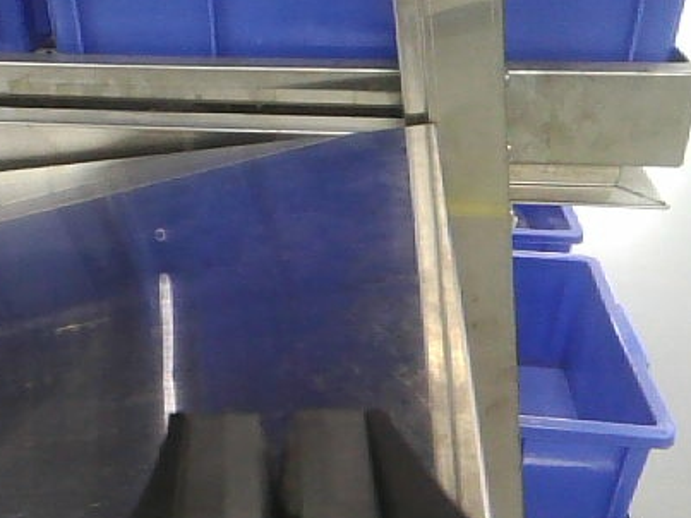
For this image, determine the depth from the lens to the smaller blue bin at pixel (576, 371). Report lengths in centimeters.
125.3 centimeters
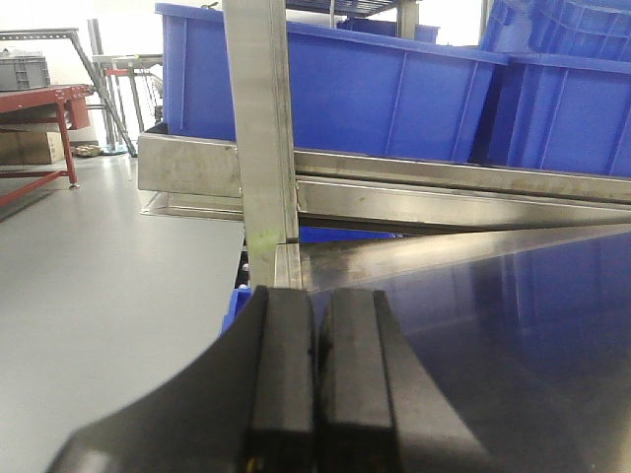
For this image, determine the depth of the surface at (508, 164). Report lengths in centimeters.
67.1 centimeters
